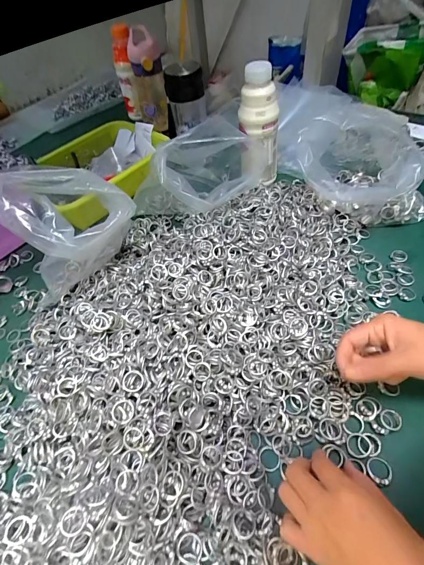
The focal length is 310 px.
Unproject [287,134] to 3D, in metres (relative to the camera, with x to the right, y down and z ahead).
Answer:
(0.180, -0.355, 0.751)

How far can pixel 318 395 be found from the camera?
0.334 m

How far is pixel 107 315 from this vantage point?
0.378 metres

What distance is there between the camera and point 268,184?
58.5 cm

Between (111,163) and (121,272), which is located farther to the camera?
(111,163)

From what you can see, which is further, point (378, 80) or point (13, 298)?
point (378, 80)

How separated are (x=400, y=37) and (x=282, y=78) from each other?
3.266ft

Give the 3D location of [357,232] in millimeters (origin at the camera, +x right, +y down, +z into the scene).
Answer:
(228, -79, 492)

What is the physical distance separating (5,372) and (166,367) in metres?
0.218

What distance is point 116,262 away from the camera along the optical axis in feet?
1.567

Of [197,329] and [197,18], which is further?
[197,18]

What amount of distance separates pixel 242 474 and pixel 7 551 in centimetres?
20.8

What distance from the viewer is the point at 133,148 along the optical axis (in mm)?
634

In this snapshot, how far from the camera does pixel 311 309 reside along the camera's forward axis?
1.282ft

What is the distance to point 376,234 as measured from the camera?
0.491 meters

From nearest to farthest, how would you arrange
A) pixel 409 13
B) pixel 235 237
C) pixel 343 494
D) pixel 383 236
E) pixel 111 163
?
pixel 343 494, pixel 235 237, pixel 383 236, pixel 111 163, pixel 409 13

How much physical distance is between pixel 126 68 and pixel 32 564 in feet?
2.796

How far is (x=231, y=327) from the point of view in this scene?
1.212 ft

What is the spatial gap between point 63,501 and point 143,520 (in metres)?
0.074

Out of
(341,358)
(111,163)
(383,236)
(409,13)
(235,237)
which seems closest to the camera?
(341,358)

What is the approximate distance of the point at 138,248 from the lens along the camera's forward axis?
505 mm

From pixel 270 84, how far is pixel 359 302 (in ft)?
1.159

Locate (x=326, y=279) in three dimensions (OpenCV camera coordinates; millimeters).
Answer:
(154, -4, 422)
